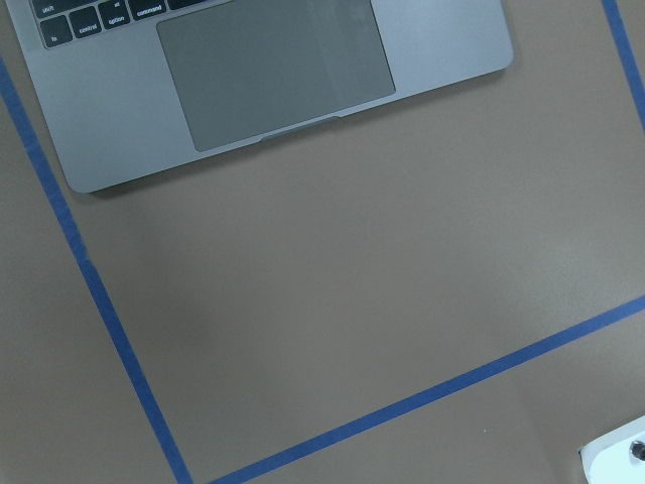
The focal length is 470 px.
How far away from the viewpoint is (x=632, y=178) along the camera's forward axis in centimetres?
33.4

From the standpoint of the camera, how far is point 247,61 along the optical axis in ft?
0.992

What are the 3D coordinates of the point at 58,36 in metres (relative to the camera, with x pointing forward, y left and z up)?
(0.294, 0.166, 0.131)

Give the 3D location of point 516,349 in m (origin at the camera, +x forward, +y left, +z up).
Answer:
(0.337, -0.140, -0.076)

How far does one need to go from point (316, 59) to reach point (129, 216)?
161 mm

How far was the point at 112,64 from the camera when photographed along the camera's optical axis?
0.974ft

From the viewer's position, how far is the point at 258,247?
0.318 meters

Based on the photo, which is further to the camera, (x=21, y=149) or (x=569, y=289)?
(x=569, y=289)

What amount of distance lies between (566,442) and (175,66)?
380mm

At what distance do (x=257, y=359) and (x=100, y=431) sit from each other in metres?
0.117

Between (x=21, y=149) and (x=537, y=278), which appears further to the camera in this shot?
(x=537, y=278)

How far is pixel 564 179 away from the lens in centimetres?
33.0

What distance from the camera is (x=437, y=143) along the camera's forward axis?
32.1 cm

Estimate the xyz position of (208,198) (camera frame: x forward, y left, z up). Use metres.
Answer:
(0.313, 0.076, 0.031)

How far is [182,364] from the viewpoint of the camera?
0.320 metres

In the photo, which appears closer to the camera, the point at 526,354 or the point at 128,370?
the point at 128,370

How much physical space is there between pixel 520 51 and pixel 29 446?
43.0cm

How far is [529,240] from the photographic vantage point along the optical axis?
0.331 m

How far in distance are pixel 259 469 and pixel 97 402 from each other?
0.120m

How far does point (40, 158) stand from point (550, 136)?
13.54 inches

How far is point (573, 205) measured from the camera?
0.332 m
